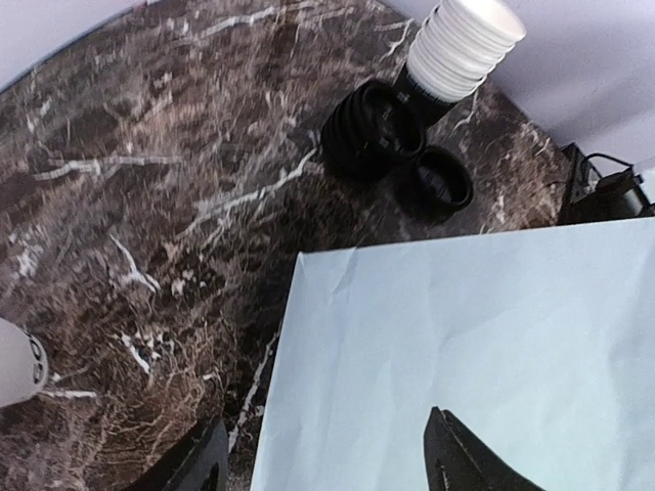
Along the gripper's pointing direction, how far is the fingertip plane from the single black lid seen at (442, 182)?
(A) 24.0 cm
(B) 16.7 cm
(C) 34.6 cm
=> (C)
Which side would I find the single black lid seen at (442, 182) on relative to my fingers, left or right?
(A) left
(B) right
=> (B)
